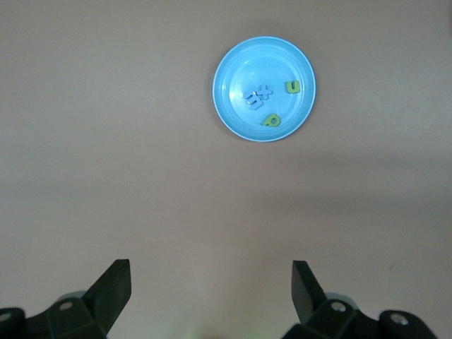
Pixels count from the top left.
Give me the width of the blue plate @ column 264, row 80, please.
19.9 centimetres
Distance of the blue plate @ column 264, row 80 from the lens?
54.8 centimetres
